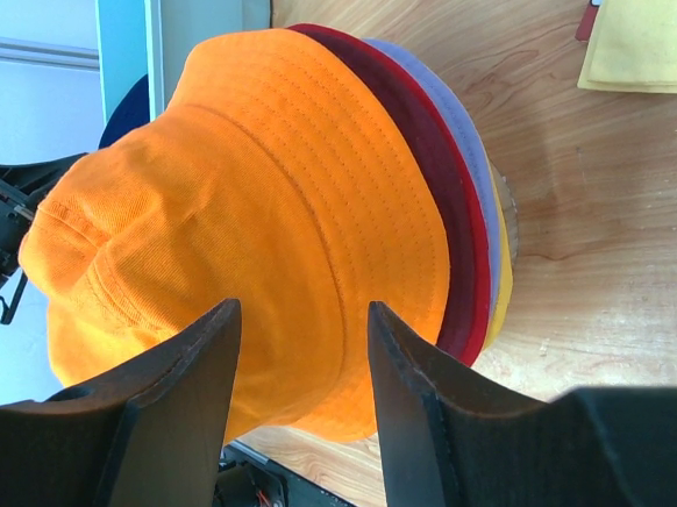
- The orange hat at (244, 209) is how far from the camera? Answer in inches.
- Approx. 7.0 in
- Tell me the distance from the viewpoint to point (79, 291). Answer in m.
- Approx. 0.161 m
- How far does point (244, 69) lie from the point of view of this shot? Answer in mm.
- Approx. 208 mm
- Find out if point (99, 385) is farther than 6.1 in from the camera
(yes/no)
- No
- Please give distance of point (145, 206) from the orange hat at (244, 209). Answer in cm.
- Approx. 3.7 cm
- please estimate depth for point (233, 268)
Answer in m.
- Approx. 0.170 m
